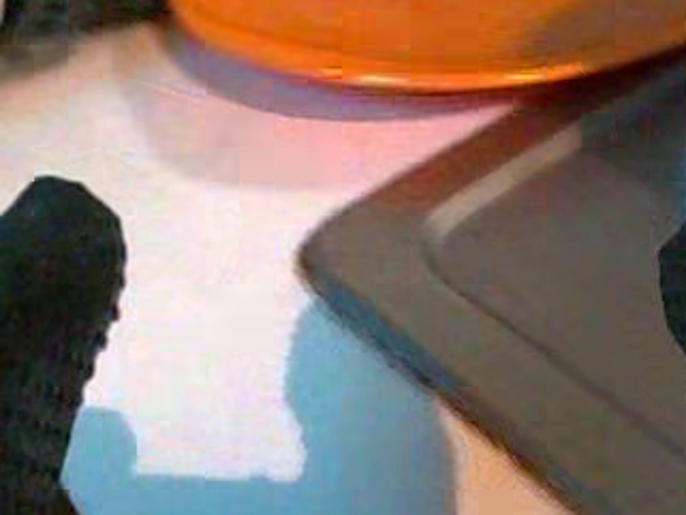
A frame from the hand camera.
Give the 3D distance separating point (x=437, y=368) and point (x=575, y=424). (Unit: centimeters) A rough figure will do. 3 cm
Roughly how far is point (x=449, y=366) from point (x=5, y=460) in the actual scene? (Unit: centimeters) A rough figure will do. 12 cm
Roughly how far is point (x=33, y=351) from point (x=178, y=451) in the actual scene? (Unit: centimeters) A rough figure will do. 11 cm
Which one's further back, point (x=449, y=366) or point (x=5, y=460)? Point (x=449, y=366)
